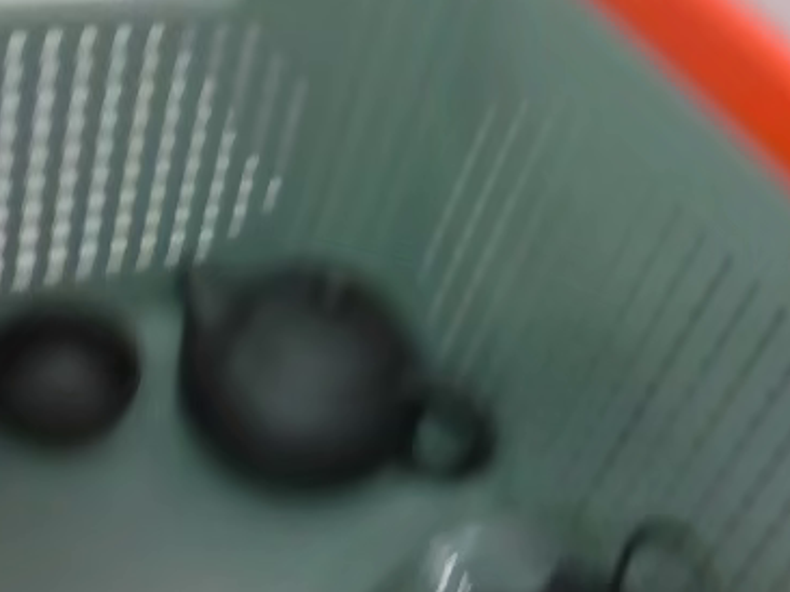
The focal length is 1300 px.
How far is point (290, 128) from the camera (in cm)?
42.6
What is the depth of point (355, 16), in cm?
40.7
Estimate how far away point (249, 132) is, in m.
0.421
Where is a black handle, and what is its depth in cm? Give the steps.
Pixel: (443, 407)
Opposite edges: (441, 479), (462, 391)
Apparent size = √((462 - 441)² + (479 - 391)²) = 90 px
Real size ≈ 3.0 cm
Depth = focal length · real size / apparent size = 1300 · 3.0 / 90 = 43.3 cm
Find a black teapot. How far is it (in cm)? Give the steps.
Pixel: (309, 392)
Opposite edges: (337, 271), (337, 485)
Apparent size = 485 - 271 = 214 px
Real size ≈ 6.7 cm
Depth = focal length · real size / apparent size = 1300 · 6.7 / 214 = 40.7 cm
